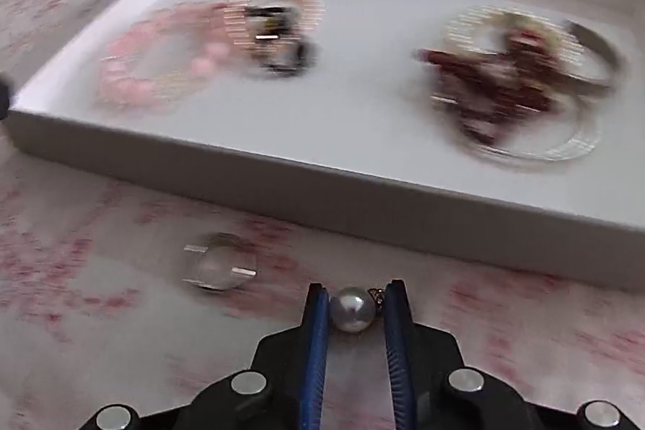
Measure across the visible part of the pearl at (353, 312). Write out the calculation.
Physical size ≈ 1.3 cm
Endpoints: (342, 289), (362, 330)
Size in the image = sqrt((362 - 342)^2 + (330 - 289)^2) = 46 px
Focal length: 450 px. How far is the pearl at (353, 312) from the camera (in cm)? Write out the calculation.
Depth = focal length * physical size / size in the image = 450 * 1.3 / 46 = 12.7 cm
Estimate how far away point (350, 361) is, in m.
0.117
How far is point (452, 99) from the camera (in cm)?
17.4
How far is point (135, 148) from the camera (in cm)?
13.9
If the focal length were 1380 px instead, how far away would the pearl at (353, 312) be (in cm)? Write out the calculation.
Depth = focal length * physical size / size in the image = 1380 * 1.3 / 46 = 39.0 cm
